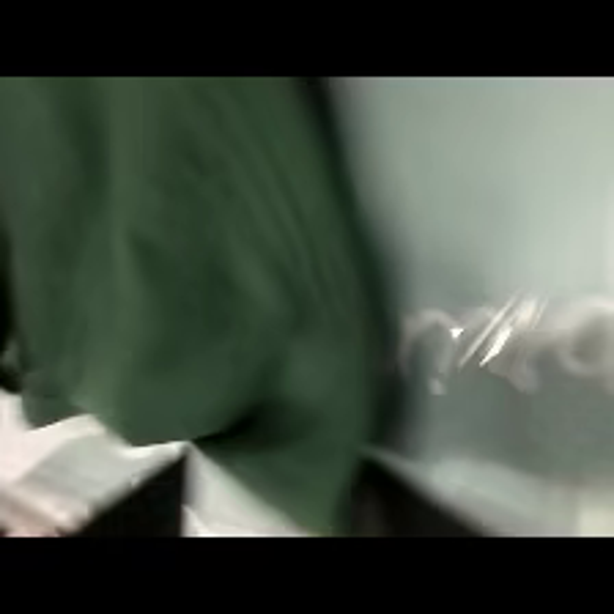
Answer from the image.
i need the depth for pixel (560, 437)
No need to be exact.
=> Approximately 11 cm.
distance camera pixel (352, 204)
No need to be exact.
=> Approximately 11 cm.
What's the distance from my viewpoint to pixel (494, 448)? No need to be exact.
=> Approximately 13 cm.
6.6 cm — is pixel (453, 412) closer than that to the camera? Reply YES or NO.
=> NO.
